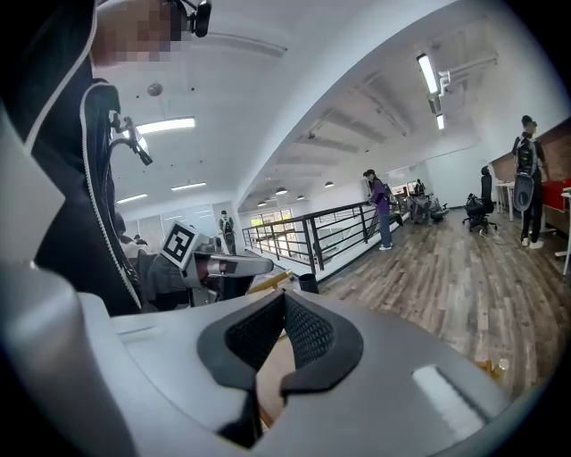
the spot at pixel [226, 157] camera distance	4.29 m
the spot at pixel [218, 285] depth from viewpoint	0.21 m
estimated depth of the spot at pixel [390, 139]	4.39 m
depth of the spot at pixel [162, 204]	4.30 m
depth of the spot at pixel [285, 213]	6.43 m
